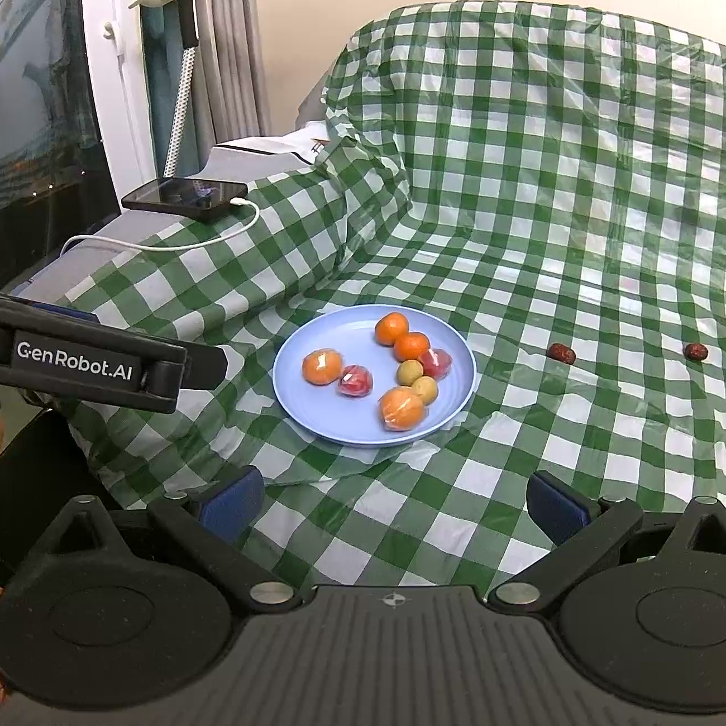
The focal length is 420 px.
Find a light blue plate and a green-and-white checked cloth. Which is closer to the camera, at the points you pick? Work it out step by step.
Light blue plate: at (310, 413), depth: about 38.4 cm
Green-and-white checked cloth: at (594, 235), depth: about 57.3 cm
Comparison: 38.4 < 57.3
Closer to the camera: light blue plate
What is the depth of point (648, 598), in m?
0.048
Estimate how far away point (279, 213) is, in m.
0.464
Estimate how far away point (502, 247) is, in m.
0.624
